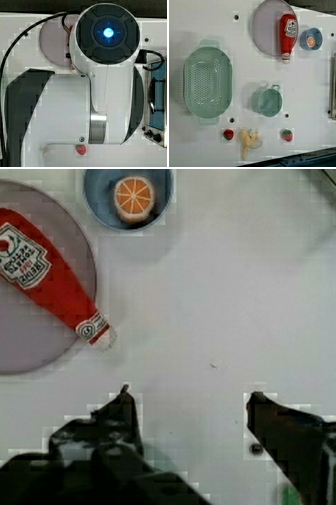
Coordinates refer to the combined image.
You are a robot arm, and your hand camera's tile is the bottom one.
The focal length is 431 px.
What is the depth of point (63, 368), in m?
0.553
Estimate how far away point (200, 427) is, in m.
0.557
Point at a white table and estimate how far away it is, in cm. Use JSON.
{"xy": [227, 309], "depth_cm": 56.1}
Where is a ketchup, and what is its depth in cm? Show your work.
Pixel: (38, 274)
Edges: (31, 298), (65, 261)
Size in the image = sqrt((65 - 31)^2 + (298 - 261)^2) = 50 px
Physical size: about 6.0 cm
Depth = focal length * physical size / size in the image = 431 * 6.0 / 50 = 51.7 cm
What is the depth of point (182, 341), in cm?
55.9
